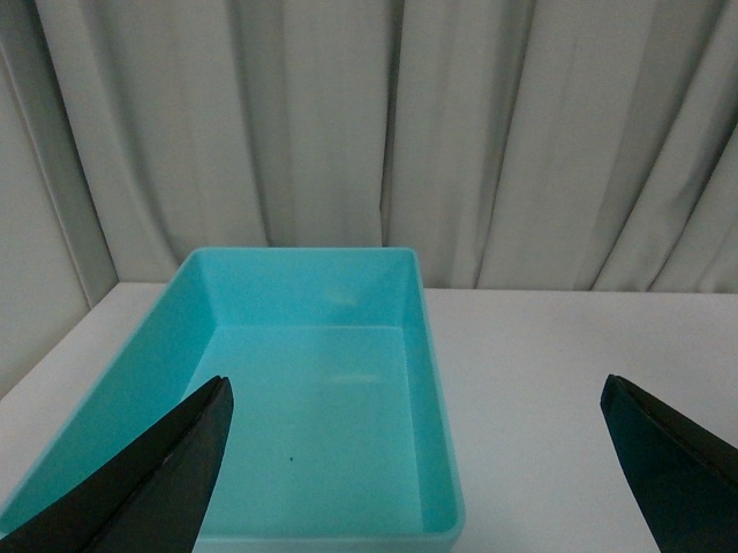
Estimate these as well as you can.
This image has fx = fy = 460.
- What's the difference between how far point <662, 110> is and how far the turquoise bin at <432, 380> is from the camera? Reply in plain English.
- Close to 6.4 in.
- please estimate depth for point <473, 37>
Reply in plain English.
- Roughly 17.3 in.
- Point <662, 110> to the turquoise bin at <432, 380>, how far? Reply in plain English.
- ~15.8 in
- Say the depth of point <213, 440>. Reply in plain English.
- The camera is 3.5 in from point <213, 440>.
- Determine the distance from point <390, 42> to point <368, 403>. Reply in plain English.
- It comes to 13.8 in.
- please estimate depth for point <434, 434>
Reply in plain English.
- 11.8 in or so.
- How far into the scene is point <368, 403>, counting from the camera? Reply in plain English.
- 17.0 in.
